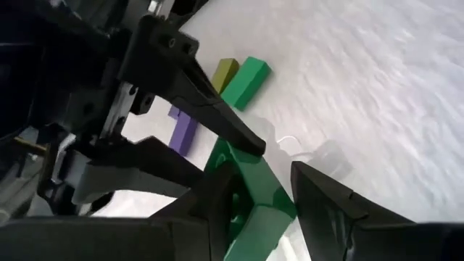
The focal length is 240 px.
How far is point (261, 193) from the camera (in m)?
0.09
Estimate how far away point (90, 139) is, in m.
0.13
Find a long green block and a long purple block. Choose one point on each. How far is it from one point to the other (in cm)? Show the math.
Long green block: at (254, 72), depth ≈ 26.2 cm
Long purple block: at (185, 126), depth ≈ 29.8 cm
Gap across the image ≈ 10.2 cm
Depth gap = 29.8 - 26.2 = 3.6 cm
Straight-line distance = sqrt(gap across the image^2 + depth gap^2) = sqrt(10.2^2 + 3.6^2) = 10.8 cm
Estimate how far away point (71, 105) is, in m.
0.11
